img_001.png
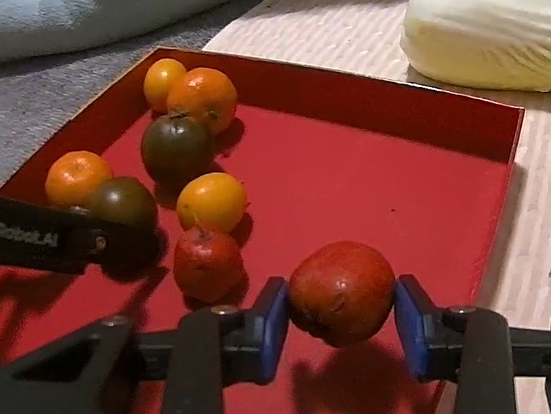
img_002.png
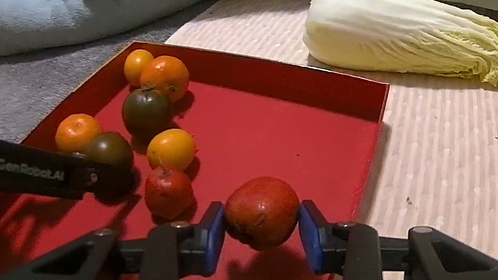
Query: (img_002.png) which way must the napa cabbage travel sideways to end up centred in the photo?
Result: left
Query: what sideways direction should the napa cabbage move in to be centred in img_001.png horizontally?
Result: left
